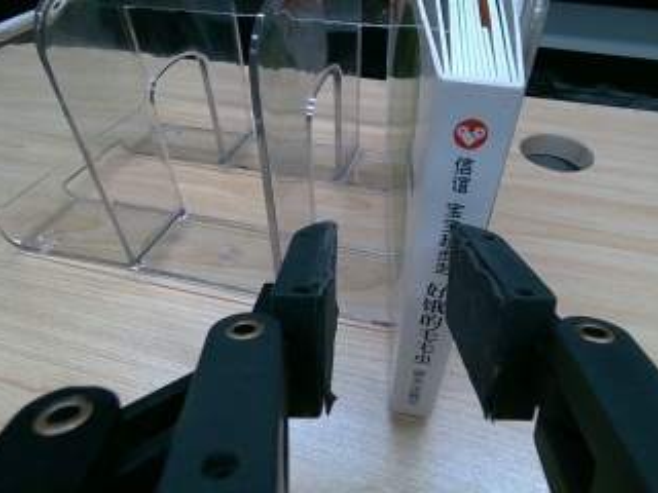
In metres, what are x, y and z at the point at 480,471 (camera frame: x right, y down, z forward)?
(0.054, 0.080, 0.155)

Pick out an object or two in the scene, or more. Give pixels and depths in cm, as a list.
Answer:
- book (457, 206): 9.5 cm

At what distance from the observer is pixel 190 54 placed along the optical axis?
0.777 ft

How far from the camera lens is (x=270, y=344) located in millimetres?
68

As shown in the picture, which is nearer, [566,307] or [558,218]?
[566,307]

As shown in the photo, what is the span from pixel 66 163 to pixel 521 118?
317 mm

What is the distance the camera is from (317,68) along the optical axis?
0.206m

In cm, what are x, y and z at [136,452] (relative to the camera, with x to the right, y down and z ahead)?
(-2.6, 2.8, 6.2)

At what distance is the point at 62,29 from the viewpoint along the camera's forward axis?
166 millimetres

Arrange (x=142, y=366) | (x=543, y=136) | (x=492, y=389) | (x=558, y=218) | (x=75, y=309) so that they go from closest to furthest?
(x=492, y=389), (x=142, y=366), (x=75, y=309), (x=558, y=218), (x=543, y=136)

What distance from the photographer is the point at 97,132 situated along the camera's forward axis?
19.0 centimetres

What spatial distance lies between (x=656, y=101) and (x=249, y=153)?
6.423 ft

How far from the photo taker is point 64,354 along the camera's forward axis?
0.659ft

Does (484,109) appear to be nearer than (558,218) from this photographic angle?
Yes

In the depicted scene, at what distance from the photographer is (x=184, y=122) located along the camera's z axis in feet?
1.137

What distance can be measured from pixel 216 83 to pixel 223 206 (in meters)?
0.073

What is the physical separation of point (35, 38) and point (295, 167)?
0.100m

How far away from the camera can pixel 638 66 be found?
1649 millimetres
